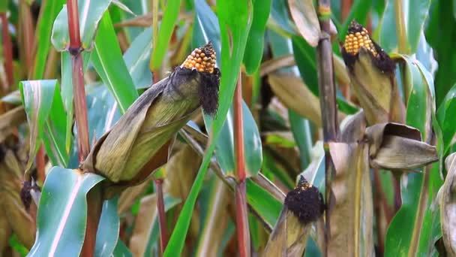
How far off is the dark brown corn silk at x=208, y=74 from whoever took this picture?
Around 1.21 m
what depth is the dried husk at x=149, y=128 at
Around 1.24 m
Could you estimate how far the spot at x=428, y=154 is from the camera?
Around 1.33 m
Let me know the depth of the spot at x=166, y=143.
Around 1.27 m
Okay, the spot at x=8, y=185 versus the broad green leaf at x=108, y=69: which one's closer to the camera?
The broad green leaf at x=108, y=69
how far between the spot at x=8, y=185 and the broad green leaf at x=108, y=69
Around 0.44 m
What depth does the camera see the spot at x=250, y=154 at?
Around 1.47 m
